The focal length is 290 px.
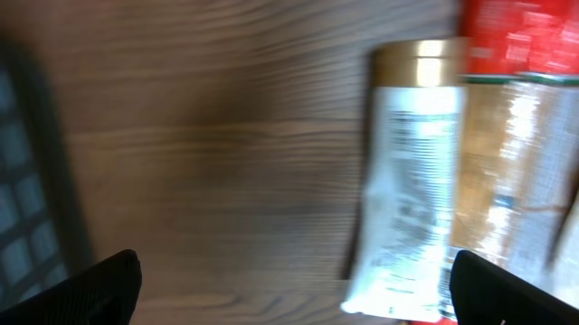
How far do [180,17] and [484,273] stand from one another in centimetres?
22.8

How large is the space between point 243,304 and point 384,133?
8.16 inches

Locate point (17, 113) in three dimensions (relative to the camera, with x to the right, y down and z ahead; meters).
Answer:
(-0.216, -0.039, 0.230)

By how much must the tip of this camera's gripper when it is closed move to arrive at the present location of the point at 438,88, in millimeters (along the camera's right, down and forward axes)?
(82, -75, 66)

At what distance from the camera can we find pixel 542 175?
18.0 cm

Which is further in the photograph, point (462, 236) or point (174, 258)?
point (174, 258)

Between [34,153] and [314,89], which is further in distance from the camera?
[34,153]

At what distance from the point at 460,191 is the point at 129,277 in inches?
7.87

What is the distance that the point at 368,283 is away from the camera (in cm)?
22.2

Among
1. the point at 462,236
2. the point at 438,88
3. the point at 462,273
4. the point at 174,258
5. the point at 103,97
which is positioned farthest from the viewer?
the point at 174,258

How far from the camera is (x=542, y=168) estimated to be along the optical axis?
17.9 centimetres

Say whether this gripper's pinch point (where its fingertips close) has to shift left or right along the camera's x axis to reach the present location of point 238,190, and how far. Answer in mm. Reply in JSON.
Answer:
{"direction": "left", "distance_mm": 43}

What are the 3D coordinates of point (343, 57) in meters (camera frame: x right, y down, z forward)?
(0.037, -0.075, 0.207)

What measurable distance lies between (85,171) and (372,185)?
23.9cm

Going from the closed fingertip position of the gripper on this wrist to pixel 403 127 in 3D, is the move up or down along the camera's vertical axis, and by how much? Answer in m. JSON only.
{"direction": "up", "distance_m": 0.054}

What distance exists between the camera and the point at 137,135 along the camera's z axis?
0.237 m

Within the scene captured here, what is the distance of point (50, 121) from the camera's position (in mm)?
239

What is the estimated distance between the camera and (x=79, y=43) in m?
0.219

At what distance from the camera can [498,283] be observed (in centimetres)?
7.1

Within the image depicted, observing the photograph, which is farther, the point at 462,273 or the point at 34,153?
the point at 34,153

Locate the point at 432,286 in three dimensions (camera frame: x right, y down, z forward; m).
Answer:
(0.101, 0.089, 0.208)

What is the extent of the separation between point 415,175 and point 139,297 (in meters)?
0.278

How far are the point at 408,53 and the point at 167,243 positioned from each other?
244mm

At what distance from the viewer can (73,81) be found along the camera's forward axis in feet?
0.749

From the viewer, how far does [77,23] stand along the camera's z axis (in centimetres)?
21.5

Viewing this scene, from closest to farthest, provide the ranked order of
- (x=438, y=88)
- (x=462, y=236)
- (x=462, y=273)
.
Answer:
(x=462, y=273), (x=438, y=88), (x=462, y=236)

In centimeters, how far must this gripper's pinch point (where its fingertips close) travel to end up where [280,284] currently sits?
18.9
